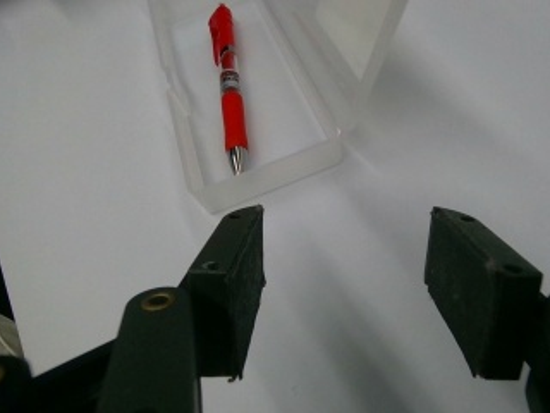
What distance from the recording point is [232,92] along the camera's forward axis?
0.677 feet

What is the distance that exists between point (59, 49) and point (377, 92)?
244 mm

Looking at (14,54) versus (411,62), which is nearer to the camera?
(411,62)

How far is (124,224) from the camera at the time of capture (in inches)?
7.55

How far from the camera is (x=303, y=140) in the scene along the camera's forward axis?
0.191 metres

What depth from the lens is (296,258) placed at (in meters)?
0.159

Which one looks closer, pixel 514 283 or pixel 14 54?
pixel 514 283

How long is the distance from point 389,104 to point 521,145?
0.066 meters

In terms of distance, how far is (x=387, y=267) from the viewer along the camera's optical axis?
0.482ft

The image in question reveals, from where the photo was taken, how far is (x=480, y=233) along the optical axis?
0.262 ft

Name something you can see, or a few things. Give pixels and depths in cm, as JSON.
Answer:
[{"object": "tray", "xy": [263, 172], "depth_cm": 16.8}, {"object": "pen", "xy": [229, 85], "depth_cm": 20.9}]

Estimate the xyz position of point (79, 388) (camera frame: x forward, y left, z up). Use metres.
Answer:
(0.065, 0.032, -0.030)

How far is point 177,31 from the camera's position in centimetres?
26.9

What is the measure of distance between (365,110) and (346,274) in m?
0.090

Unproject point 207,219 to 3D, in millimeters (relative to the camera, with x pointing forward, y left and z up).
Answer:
(181, 32, -6)

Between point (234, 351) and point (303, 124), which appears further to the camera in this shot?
point (303, 124)

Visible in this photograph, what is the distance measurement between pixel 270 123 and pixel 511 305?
0.519 feet

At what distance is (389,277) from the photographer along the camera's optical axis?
145mm
